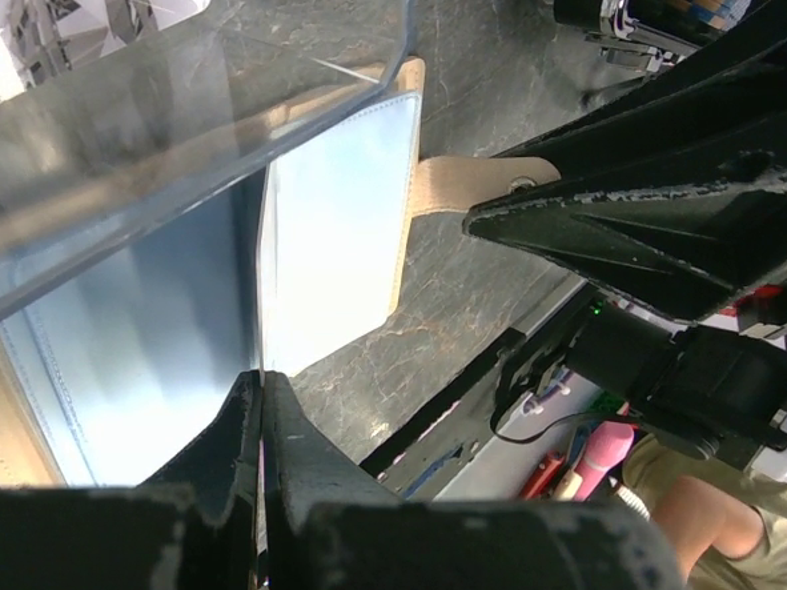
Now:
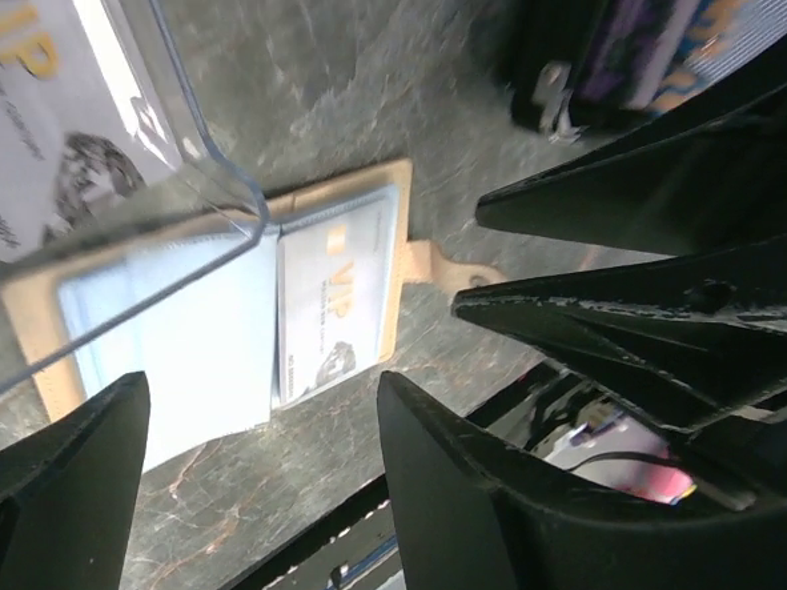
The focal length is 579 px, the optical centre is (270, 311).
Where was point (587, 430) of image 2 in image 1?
[535, 397]
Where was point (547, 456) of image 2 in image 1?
[505, 429]
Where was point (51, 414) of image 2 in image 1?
out of view
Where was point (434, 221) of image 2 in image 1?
[447, 146]
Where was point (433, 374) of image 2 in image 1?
[424, 339]
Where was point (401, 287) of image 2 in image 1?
[410, 223]
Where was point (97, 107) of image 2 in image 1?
out of view
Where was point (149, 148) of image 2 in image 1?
out of view
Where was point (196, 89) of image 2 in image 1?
out of view
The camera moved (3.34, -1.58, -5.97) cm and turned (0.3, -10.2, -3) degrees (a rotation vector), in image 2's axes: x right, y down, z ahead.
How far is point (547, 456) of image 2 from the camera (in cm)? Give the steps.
Same point in image 1: (505, 429)
Lens distortion: small
Corrected for the turn = (505, 429) rotated by (-0.3, 10.2, 3) degrees = (629, 460)
Disparity in x = 629 - 547 = 82 px
Pixels from centre = 629 - 270 = 359 px
Depth = (focal length * move right - pixels from centre * move ahead) / disparity = (579 * 3.34 - 359 * (-5.97)) / 82 = (1933.86 - (-2143.23)) / 82 = 4077.09 / 82 = 49.7 cm
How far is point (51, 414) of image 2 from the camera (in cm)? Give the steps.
Same point in image 1: out of view, so can't triangulate
Depth by eye: about 20.4 cm
